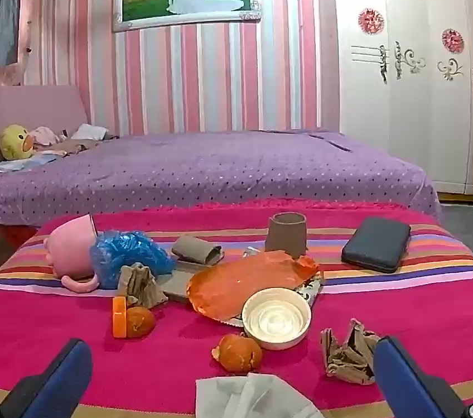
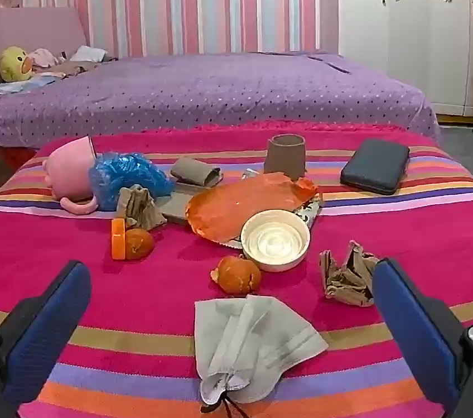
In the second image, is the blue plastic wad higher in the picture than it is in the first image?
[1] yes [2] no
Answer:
[1]
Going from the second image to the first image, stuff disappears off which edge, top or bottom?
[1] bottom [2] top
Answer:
[1]
